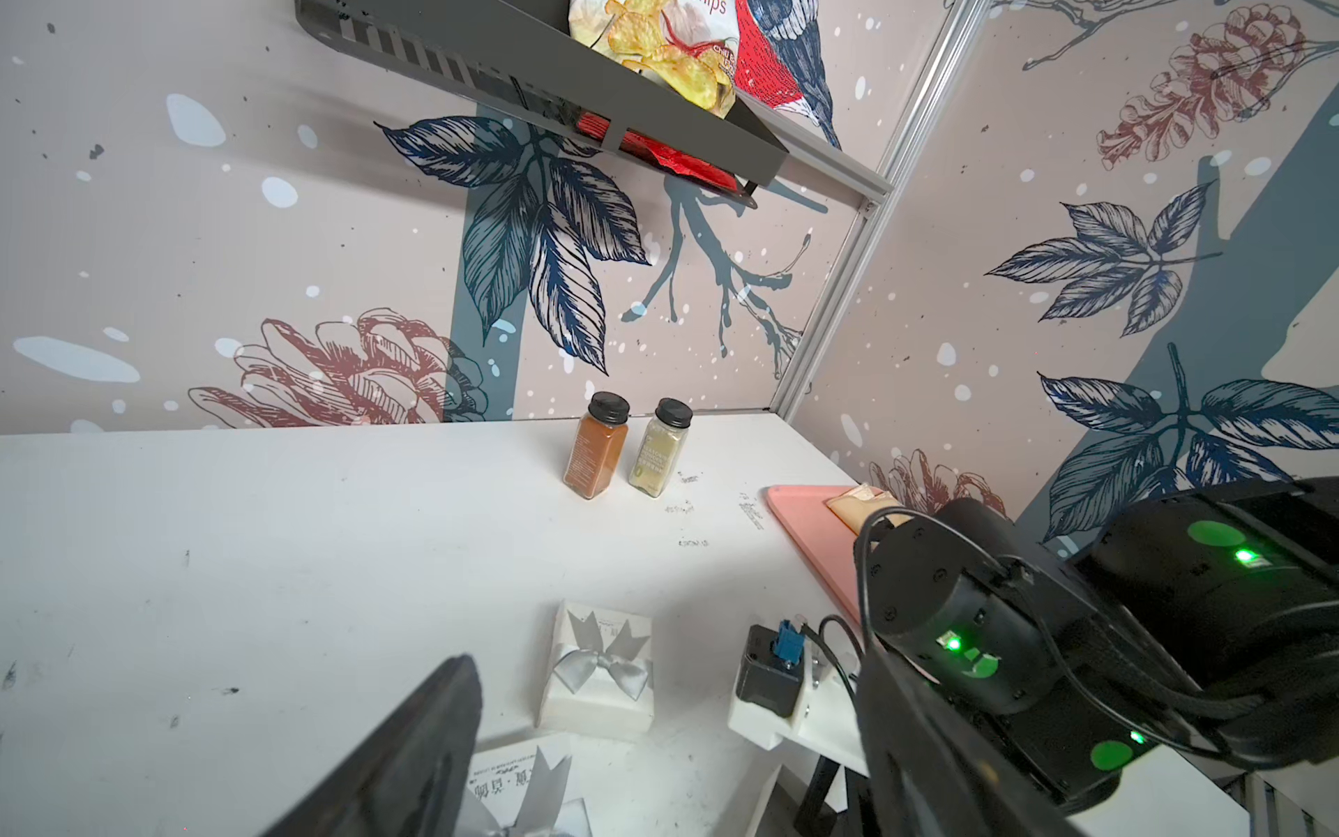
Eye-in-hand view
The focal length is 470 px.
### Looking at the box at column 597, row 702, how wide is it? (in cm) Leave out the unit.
7.2

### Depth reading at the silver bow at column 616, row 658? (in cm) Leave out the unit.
33.0

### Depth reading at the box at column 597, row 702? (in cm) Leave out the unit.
30.5

